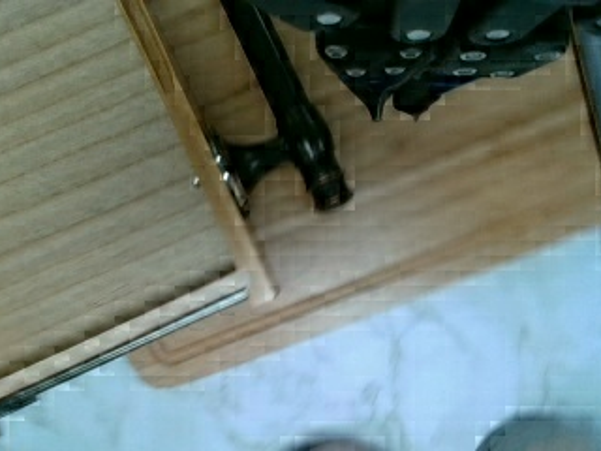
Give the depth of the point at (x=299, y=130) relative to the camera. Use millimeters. I'd say 320 millimeters.
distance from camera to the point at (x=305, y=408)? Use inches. Close to 15.1 inches.
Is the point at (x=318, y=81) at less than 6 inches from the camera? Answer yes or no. no
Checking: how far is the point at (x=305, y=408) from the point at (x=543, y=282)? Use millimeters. Roughly 177 millimeters.
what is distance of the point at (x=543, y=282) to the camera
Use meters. It's about 0.387 meters away.
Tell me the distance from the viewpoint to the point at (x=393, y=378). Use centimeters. The camera is 38.4 centimeters from the point at (x=393, y=378).
